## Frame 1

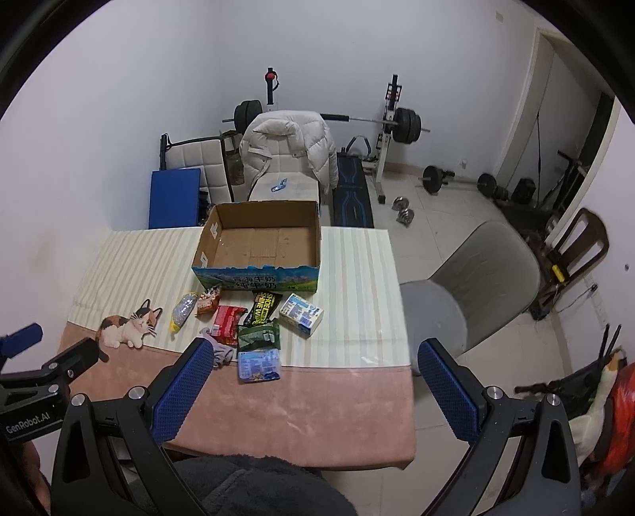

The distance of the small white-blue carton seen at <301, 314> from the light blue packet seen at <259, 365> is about 0.18 m.
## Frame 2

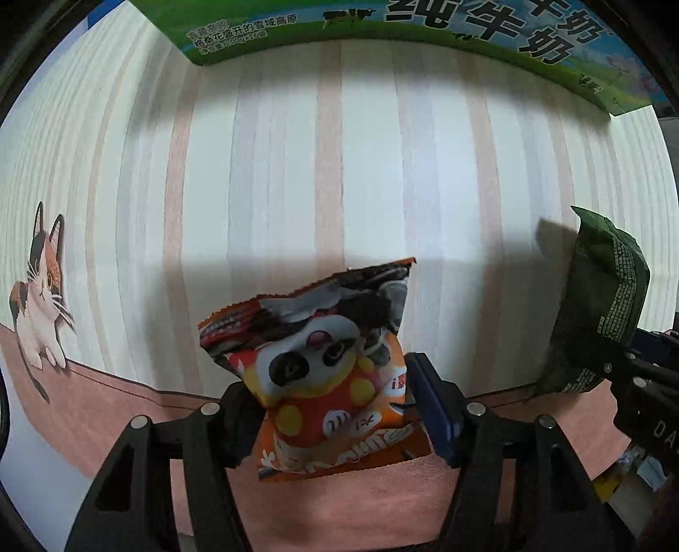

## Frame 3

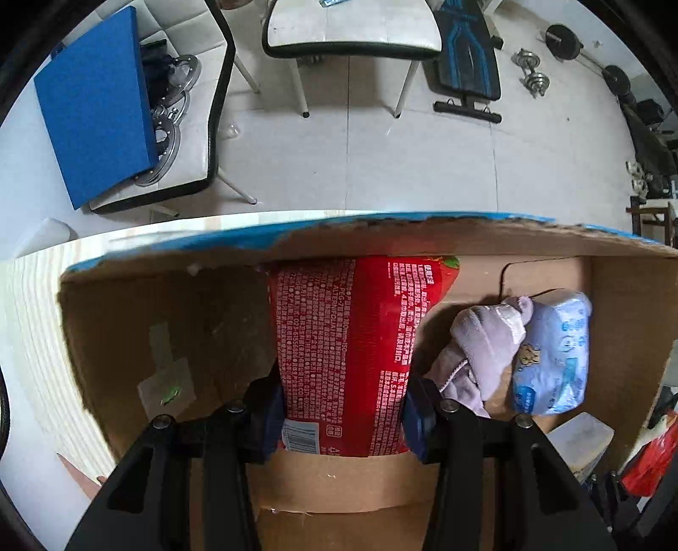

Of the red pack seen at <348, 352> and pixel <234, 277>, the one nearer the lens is the red pack seen at <348, 352>.
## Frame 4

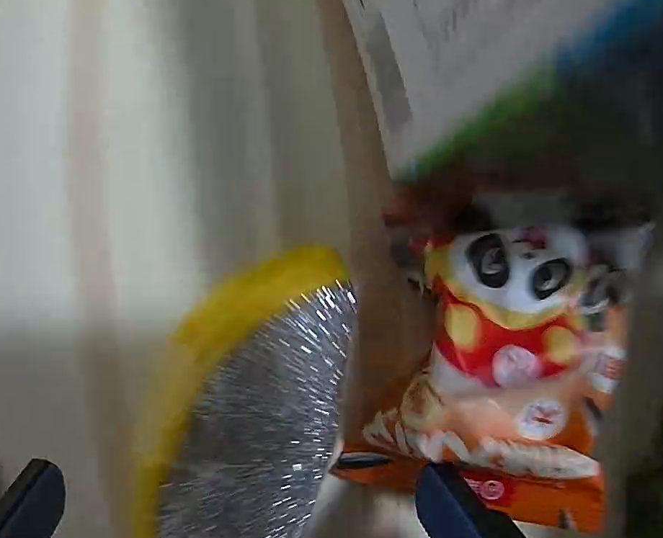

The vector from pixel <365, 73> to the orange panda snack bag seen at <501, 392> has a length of 0.11 m.
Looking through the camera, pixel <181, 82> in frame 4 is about 0.13 m away.
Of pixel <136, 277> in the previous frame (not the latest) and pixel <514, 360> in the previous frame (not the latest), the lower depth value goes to pixel <136, 277> in the previous frame (not the latest).
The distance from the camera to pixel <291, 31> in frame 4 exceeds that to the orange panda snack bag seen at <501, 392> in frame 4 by 0.04 m.
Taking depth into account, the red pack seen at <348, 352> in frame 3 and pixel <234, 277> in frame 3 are 0.10 m apart.
